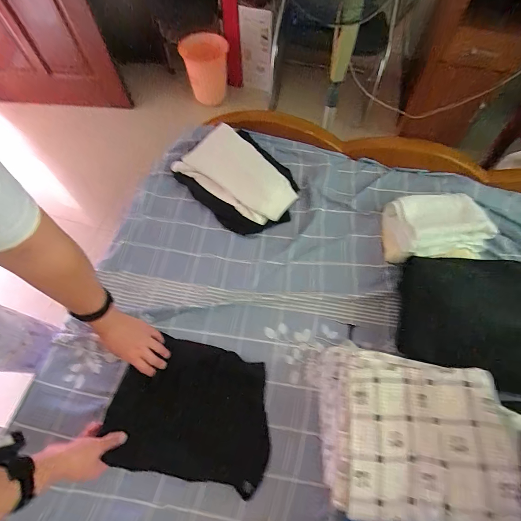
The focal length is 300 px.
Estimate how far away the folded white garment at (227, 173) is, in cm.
86.1
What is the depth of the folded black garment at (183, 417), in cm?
63.7
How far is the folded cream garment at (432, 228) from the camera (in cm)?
80.2
